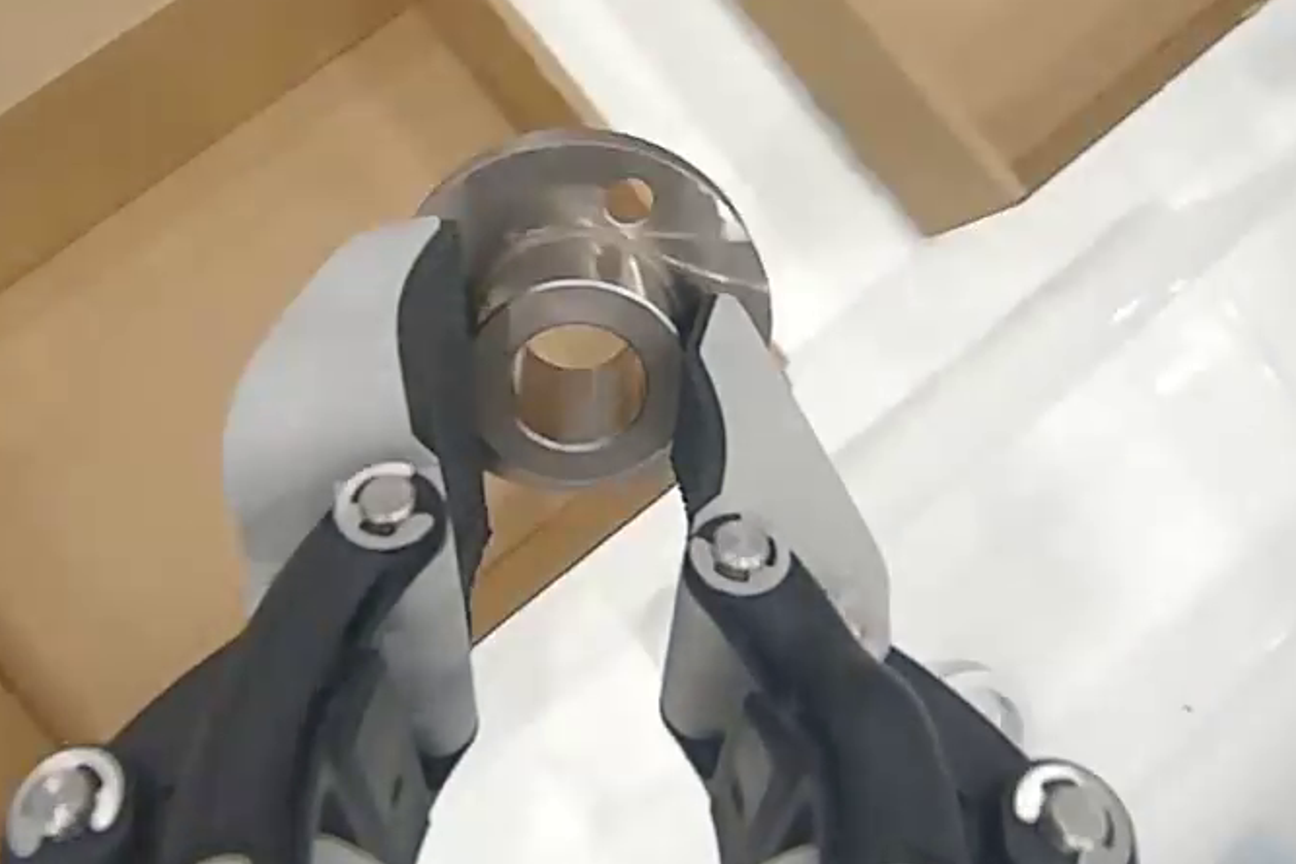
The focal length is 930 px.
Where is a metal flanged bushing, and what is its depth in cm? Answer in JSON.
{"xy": [591, 241], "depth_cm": 13.4}
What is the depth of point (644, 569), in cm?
36.7
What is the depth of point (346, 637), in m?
0.077
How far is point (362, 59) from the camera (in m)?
0.379
